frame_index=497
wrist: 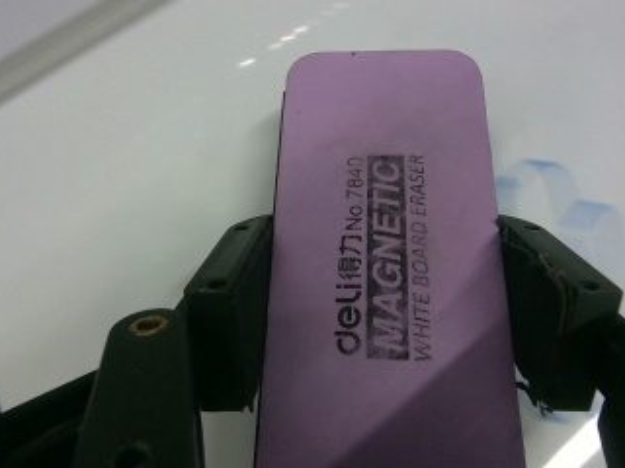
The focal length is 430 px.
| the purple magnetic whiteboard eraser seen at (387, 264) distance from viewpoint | 8.2 centimeters. |
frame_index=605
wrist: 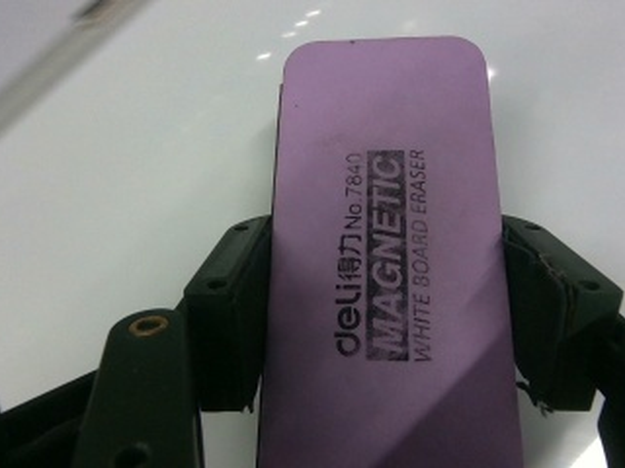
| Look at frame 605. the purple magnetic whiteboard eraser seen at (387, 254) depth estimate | 8.2 centimeters. |
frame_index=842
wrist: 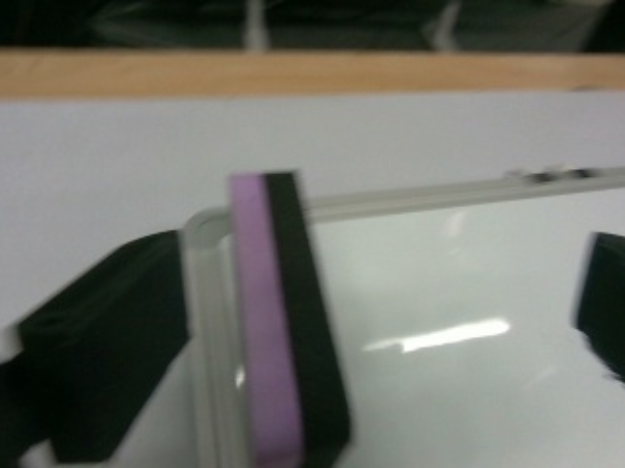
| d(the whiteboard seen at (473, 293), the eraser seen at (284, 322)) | 11.9 centimeters. |
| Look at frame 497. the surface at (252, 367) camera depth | 7.7 centimeters. |
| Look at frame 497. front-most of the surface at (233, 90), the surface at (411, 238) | The surface at (411, 238). |
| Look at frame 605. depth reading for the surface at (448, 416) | 7.3 centimeters. |
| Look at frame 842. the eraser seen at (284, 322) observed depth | 12.6 centimeters. |
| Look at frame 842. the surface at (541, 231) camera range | 23.6 centimeters. |
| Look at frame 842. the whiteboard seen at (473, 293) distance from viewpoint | 20.6 centimeters. |
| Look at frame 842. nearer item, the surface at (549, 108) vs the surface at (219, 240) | The surface at (219, 240). |
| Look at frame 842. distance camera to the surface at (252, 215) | 15.7 centimeters. |
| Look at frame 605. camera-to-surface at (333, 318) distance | 8.0 centimeters. |
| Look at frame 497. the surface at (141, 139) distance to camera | 14.4 centimeters. |
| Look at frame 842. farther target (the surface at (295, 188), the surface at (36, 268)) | The surface at (36, 268). |
